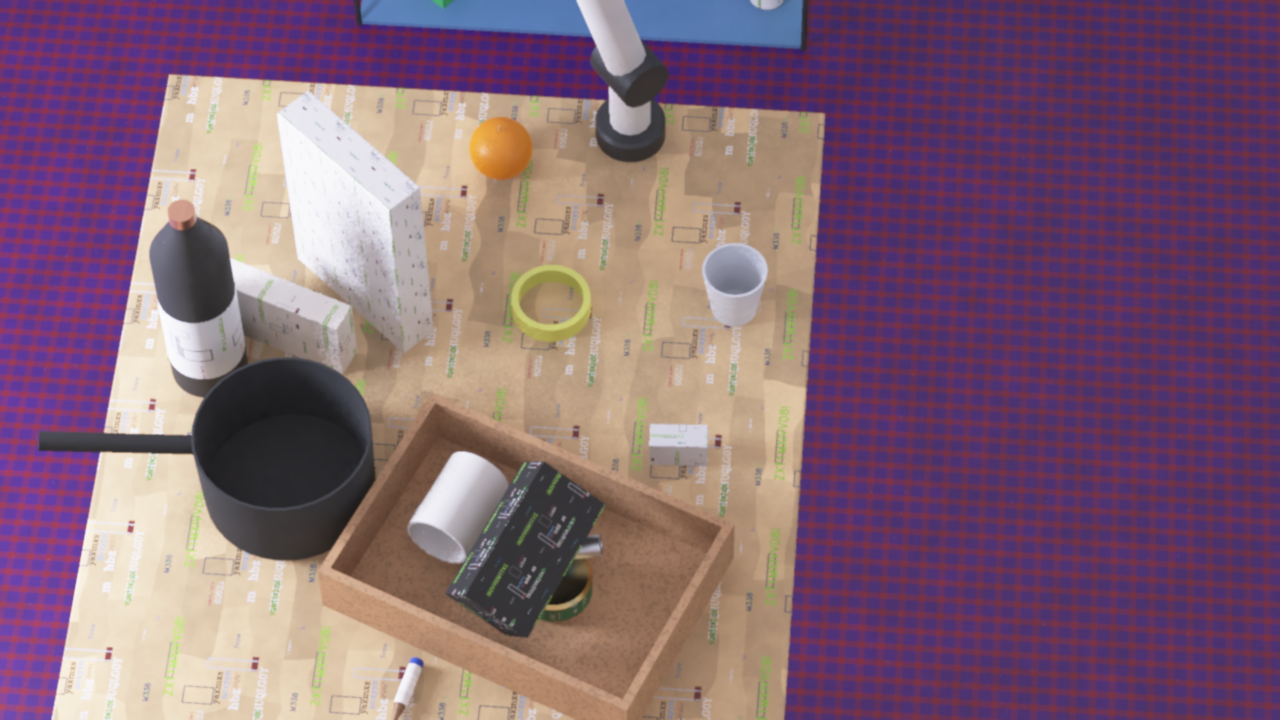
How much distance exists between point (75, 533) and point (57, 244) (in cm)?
47.5

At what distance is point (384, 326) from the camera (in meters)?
4.518

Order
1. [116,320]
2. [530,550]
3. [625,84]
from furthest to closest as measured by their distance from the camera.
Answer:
[116,320], [625,84], [530,550]

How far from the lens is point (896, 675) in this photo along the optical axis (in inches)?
201.77

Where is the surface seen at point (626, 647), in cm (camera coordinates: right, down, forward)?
(-1.5, 31.6, 430.8)

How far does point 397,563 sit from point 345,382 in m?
0.210

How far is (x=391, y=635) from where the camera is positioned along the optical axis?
14.172 ft

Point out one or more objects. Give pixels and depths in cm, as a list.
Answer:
- mug [457,507]: 430.7 cm
- cup [734,282]: 455.5 cm

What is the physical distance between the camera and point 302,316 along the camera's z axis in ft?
14.566

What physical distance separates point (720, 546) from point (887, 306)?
1208 mm

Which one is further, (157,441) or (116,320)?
(116,320)

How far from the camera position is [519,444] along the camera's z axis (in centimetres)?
438.1

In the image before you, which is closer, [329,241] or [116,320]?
[329,241]

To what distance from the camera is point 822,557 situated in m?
5.223

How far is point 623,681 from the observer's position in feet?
14.059

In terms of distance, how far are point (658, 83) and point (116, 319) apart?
3.860 feet

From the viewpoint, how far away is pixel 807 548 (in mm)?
5231

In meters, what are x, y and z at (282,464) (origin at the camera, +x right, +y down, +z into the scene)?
(-0.405, 0.118, 4.439)
